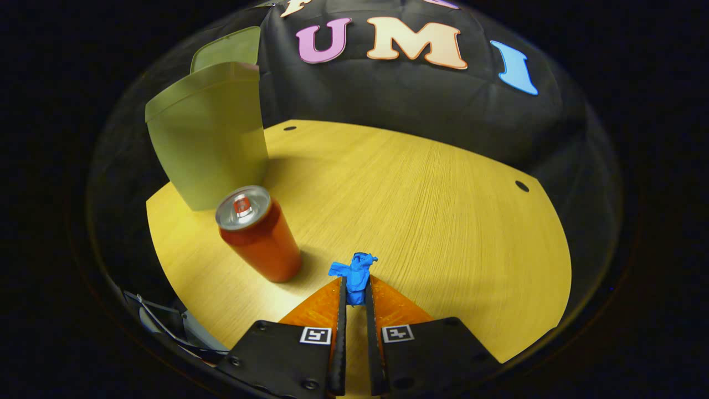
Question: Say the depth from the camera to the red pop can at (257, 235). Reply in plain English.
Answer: Roughly 13.6 cm.

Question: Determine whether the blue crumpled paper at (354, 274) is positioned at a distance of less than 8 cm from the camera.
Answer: no

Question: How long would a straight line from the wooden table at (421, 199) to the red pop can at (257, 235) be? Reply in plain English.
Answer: They're about 29.1 cm apart.

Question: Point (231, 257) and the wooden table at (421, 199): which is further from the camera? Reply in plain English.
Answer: That's the wooden table at (421, 199).

